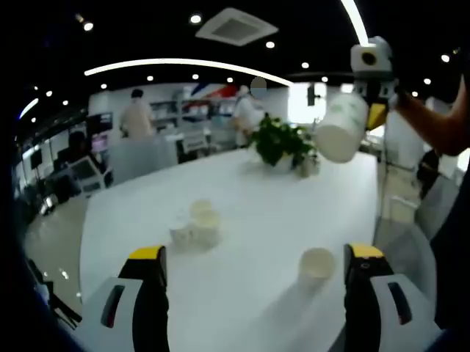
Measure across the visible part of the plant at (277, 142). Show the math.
Physical size ≈ 32.2 cm
Endpoints: (252, 133), (307, 154)
Apparent size = √((307 - 252)² + (154 - 133)²) = 59 px
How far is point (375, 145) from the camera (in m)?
2.414
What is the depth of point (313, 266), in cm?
23.4
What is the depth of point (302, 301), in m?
0.238
